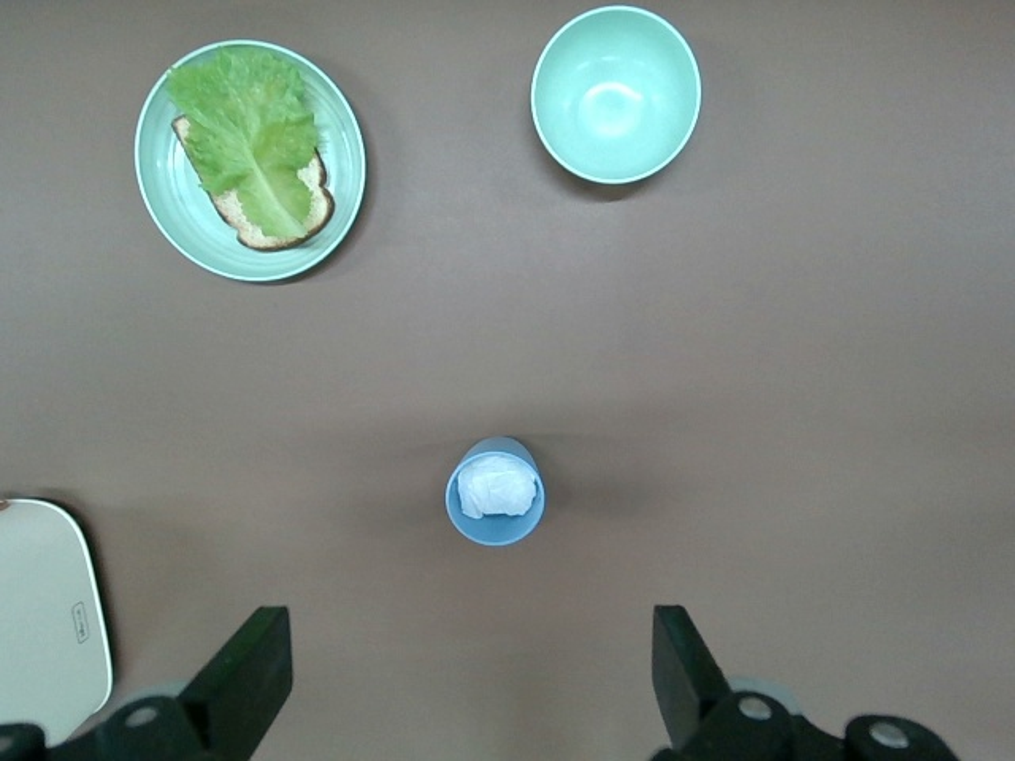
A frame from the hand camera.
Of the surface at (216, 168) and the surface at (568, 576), the surface at (568, 576) is lower.
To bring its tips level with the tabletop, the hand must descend forty-two centimetres.
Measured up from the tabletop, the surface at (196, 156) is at two centimetres.
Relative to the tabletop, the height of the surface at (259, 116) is three centimetres.
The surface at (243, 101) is three centimetres above the tabletop.
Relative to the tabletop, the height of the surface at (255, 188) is three centimetres.
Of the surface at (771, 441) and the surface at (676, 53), the surface at (676, 53) is higher.
